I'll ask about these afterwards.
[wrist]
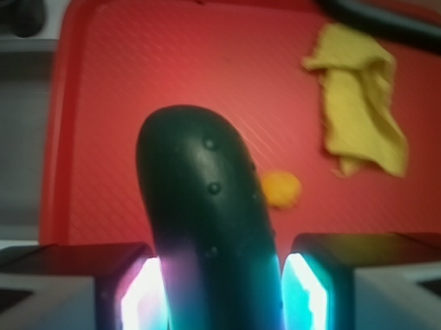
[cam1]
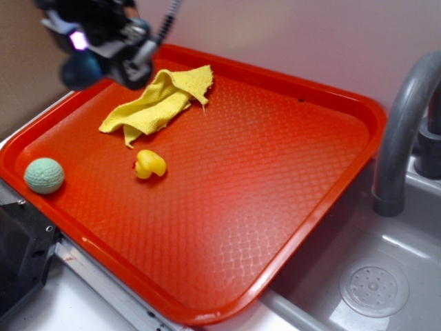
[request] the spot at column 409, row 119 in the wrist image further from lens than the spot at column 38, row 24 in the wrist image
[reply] Yes
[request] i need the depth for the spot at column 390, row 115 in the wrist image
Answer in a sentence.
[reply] It's 0.238 m away.
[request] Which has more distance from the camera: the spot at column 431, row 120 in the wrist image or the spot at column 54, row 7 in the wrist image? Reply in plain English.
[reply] Probably the spot at column 431, row 120 in the wrist image.
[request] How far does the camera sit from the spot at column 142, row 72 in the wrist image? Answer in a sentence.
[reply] It's 0.229 m away.
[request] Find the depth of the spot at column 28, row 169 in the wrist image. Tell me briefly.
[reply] 0.217 m.
